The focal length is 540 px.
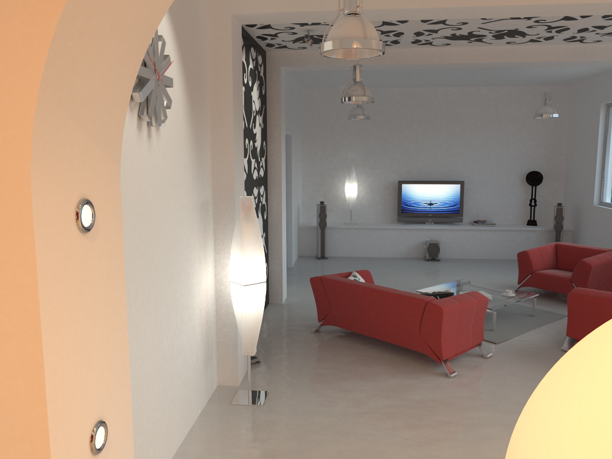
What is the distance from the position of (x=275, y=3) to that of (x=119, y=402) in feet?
12.0

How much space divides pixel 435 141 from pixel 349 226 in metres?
2.57

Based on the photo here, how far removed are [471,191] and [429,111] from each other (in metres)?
1.91

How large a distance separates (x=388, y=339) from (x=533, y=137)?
7.37 meters

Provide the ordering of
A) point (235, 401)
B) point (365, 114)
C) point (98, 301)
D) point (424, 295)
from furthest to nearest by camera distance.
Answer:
1. point (365, 114)
2. point (424, 295)
3. point (235, 401)
4. point (98, 301)

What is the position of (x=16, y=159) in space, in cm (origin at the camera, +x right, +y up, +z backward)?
(-71, 17, -133)

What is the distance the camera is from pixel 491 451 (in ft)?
12.8

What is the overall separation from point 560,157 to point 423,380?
791 centimetres

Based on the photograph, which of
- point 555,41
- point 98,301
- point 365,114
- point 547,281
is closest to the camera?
point 98,301

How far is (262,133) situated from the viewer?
7.09 m

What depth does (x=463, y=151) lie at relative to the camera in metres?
11.4

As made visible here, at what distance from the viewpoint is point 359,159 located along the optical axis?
38.1ft

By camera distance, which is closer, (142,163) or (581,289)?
(142,163)

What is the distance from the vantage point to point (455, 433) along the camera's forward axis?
163 inches

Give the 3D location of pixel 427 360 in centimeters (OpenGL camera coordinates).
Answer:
(127, -136, -561)

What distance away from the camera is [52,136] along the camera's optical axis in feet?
4.59

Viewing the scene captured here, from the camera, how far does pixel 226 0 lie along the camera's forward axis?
453 cm

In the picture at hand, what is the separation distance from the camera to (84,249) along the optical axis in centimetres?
160

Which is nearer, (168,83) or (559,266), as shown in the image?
(168,83)

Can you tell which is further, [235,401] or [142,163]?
[235,401]

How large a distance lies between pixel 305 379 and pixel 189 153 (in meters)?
2.42

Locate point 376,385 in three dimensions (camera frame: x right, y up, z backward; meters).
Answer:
(0.65, -1.45, -5.00)

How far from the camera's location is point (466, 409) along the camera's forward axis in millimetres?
4533
